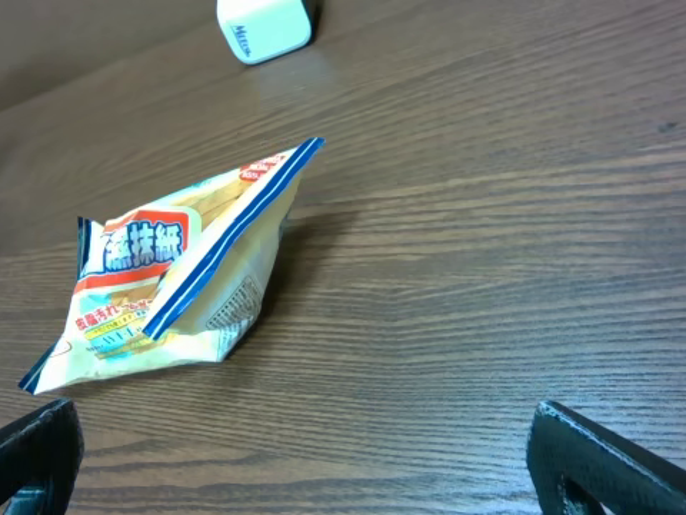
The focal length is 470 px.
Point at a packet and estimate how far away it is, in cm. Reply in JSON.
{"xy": [177, 259], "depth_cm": 24.2}
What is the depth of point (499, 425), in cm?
18.9
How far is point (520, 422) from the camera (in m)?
0.186
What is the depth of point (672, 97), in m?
0.242
